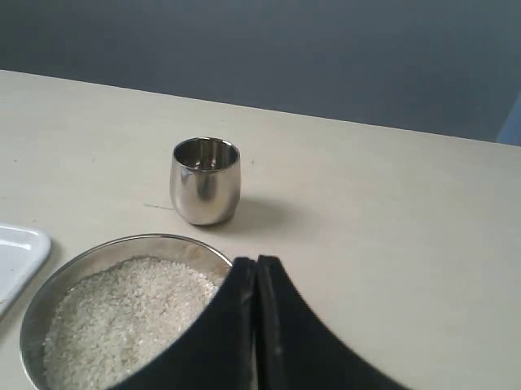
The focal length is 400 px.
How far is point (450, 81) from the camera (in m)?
0.800
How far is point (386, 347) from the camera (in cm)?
32.4
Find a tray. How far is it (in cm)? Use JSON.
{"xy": [16, 248], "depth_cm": 37.1}
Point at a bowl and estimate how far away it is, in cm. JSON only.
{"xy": [98, 254], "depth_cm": 29.6}
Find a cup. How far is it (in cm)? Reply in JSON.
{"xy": [205, 181], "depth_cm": 37.8}
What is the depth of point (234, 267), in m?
0.107
